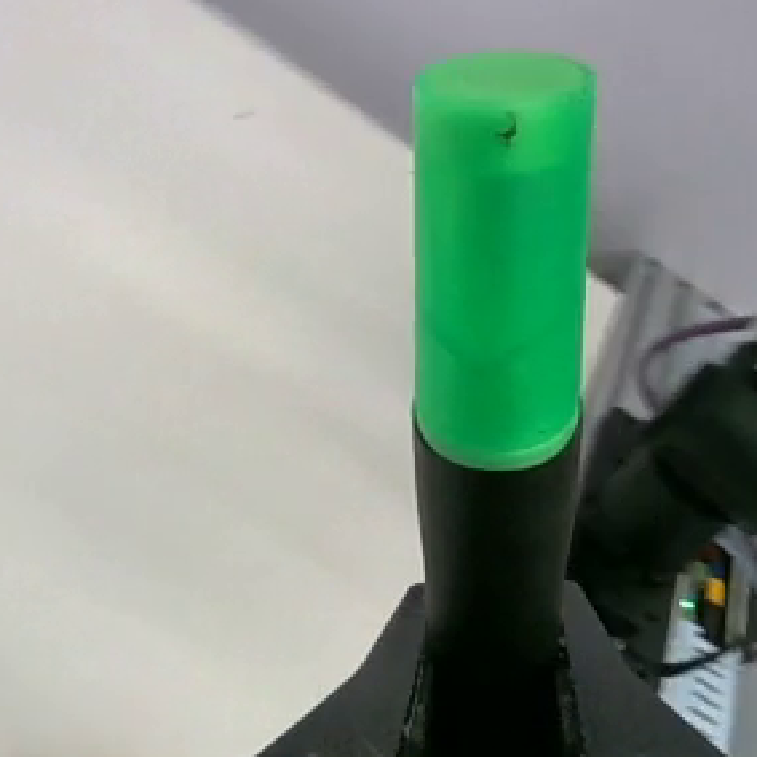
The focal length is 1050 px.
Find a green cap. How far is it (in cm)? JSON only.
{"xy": [498, 116], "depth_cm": 7.7}
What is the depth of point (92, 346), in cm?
48.0
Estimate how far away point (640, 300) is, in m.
0.77
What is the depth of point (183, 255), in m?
0.55
